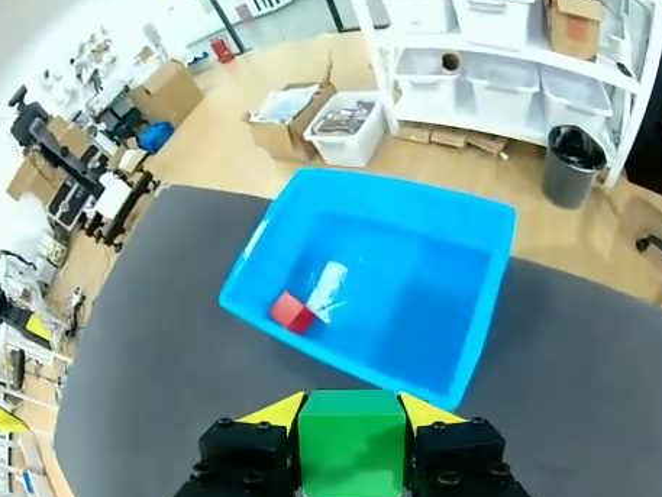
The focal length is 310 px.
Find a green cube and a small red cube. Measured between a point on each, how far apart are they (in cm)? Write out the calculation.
Green cube: pixel (351, 429), depth ≈ 9.6 cm
Small red cube: pixel (287, 310), depth ≈ 28.6 cm
Difference in the image plane ≈ 7.4 cm
Depth difference = 28.6 − 9.6 = 19.0 cm
Distance = √(difference in the image plane² + depth difference²) = √(7.4² + 19.0²) = 20.4 cm
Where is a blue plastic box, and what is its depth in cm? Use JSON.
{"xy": [397, 262], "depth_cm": 30.8}
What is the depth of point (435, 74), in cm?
104.9
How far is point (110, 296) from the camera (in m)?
0.424
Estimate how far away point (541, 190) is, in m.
1.118
